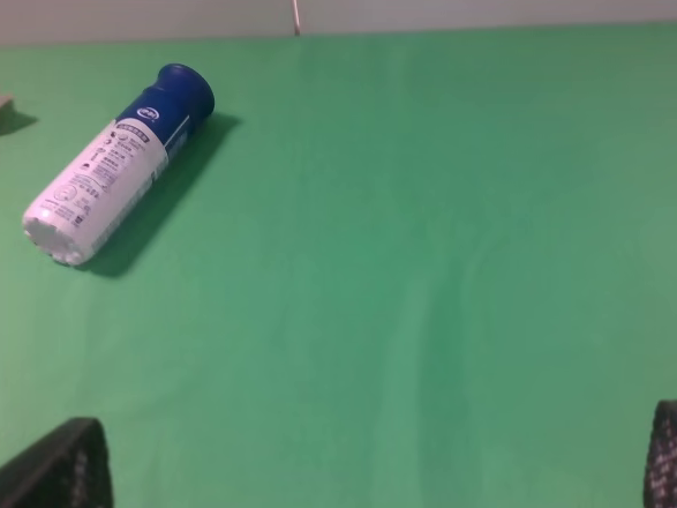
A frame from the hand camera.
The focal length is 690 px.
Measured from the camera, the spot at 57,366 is 41.7cm away.
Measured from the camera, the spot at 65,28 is 65.0cm away.
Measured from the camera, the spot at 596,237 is 46.1cm away.
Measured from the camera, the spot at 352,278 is 44.9cm away.
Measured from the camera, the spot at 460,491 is 35.0cm away.
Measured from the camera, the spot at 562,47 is 61.4cm away.
